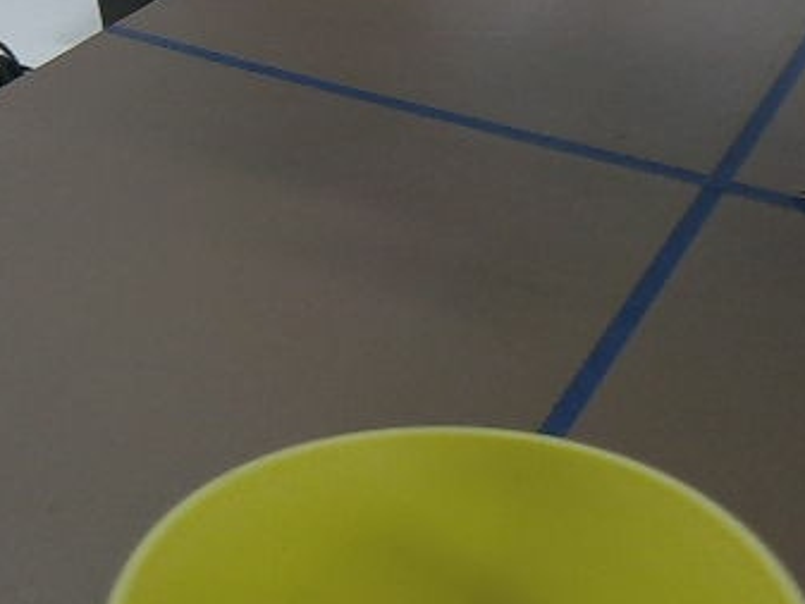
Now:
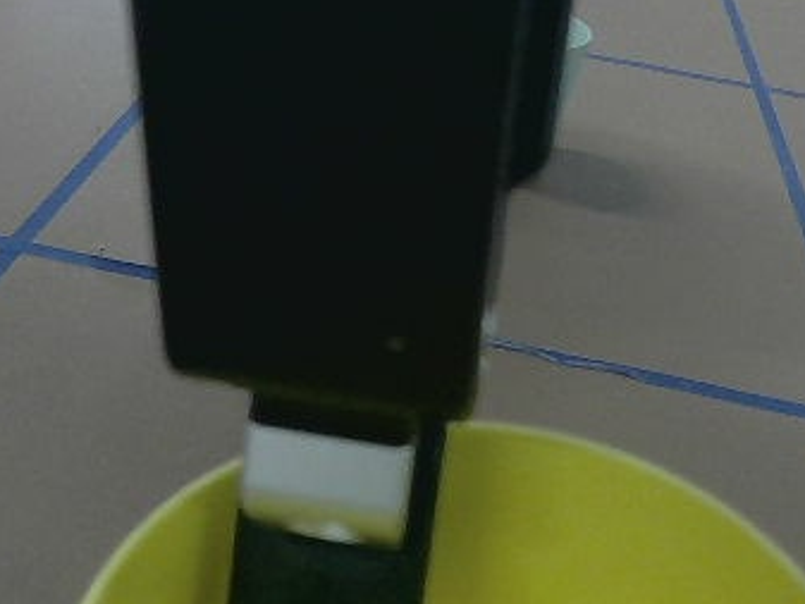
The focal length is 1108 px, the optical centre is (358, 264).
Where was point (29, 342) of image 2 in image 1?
[752, 282]
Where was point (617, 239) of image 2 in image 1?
out of view
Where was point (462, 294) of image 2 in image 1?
moved
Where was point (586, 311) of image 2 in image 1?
out of view
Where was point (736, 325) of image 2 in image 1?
out of view
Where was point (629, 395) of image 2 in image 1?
out of view
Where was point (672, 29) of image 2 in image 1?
out of view
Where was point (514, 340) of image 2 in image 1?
out of view
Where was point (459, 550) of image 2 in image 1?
out of view
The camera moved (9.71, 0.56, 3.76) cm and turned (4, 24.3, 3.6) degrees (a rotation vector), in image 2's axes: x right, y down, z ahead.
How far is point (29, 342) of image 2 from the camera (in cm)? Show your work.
Same point in image 1: (752, 282)
Lens distortion: small
Corrected for the turn = (752, 282) rotated by (-4, -24.3, -3.6) degrees = (270, 349)
Parallax in x = 270 - 29 = 241 px
Pixels from centre = 270 - 358 = -88 px
Depth = (focal length * move right - pixels from centre * move ahead) / parallax = (1108 * 9.71 - (-88) * 3.76) / 241 = (10758.68 - (-330.88)) / 241 = 11089.56 / 241 = 46.0 cm
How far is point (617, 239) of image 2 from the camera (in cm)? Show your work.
Same point in image 1: out of view, so can't triangulate
Depth: about 60.5 cm
